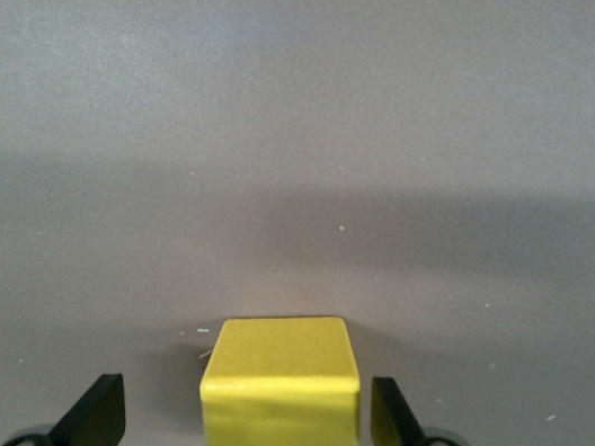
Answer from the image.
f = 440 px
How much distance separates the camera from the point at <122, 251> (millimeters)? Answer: About 175 mm from the camera.
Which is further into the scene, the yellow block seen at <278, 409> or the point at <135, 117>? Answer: That's the point at <135, 117>.
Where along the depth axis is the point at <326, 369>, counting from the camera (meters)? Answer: Roughly 0.141 m.
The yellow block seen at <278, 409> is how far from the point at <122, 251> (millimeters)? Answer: Looks like 90 mm.
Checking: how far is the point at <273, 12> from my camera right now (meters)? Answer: The depth is 0.156 m.
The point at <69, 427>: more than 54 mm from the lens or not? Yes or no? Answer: Yes
